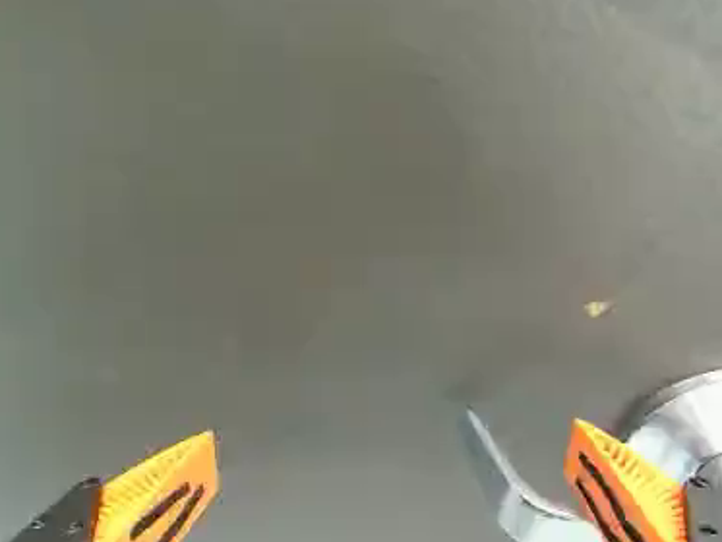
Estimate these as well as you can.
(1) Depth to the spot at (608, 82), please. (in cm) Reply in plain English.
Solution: The range from the camera to the spot at (608, 82) is 15.5 centimeters.
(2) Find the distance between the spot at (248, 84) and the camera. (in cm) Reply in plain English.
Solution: The spot at (248, 84) sits 17.2 centimeters from the camera.
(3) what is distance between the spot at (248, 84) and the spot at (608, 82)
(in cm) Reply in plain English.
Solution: A straight line from the spot at (248, 84) to the spot at (608, 82) would be 12.0 centimeters long.
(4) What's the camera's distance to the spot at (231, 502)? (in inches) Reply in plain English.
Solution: The spot at (231, 502) lies at roughly 10.1 inches from the camera.
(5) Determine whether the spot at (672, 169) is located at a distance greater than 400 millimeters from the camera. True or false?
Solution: false
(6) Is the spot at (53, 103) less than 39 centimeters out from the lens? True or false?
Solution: true
